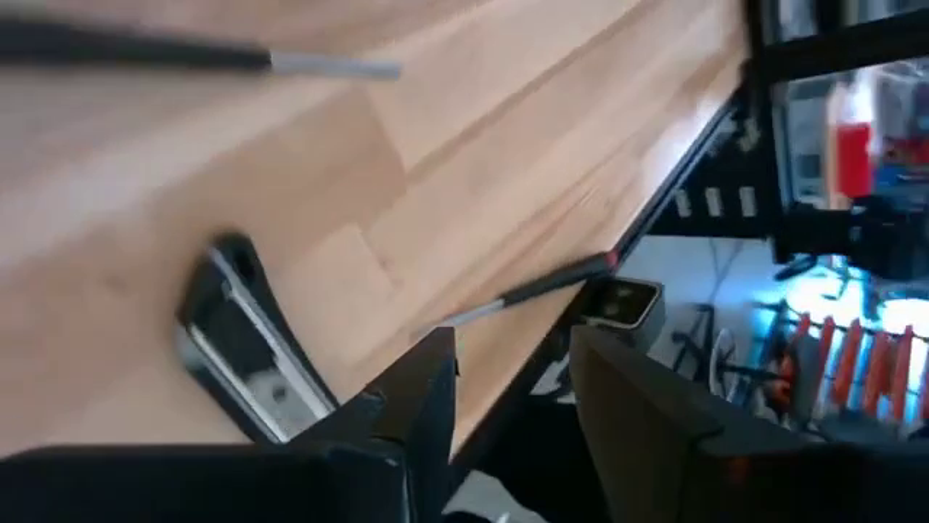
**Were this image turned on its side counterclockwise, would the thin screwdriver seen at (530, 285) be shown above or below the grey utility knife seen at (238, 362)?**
above

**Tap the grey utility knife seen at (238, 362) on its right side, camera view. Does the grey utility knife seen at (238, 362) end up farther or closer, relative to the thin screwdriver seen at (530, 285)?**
farther

